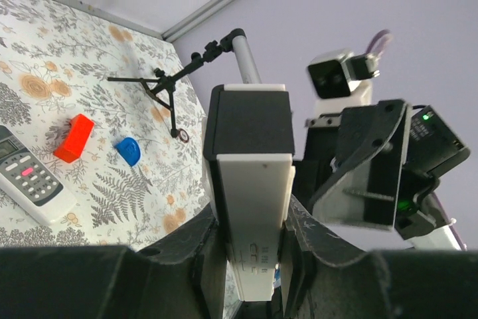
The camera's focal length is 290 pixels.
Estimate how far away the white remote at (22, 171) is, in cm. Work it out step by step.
Actual size ≈ 5.1 cm
Opposite edges: (3, 190), (36, 158)
Size in pixels = √((36 - 3)² + (190 - 158)²) = 46 px
Depth = focal length · actual size / size in pixels = 290 · 5.1 / 46 = 32.2 cm
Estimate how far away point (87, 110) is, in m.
0.486
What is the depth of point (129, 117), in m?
0.577
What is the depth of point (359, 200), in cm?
21.6
